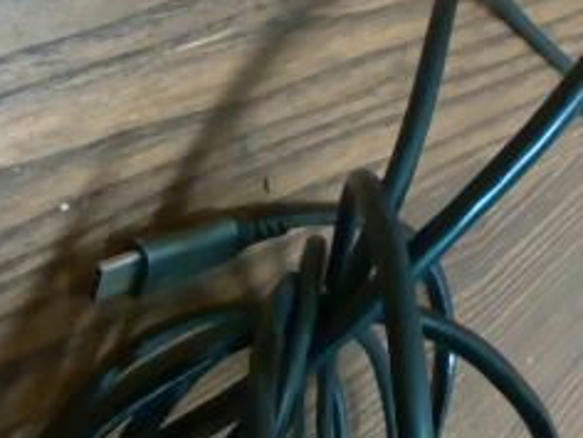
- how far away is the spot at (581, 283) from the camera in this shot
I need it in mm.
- 290 millimetres.
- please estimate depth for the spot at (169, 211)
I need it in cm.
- 14.9 centimetres.
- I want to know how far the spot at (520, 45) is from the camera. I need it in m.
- 0.218 metres.
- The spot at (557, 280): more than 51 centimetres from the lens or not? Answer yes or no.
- No.
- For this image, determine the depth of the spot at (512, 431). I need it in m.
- 0.279 metres.
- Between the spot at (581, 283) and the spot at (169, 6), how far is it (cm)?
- 20.8 centimetres.
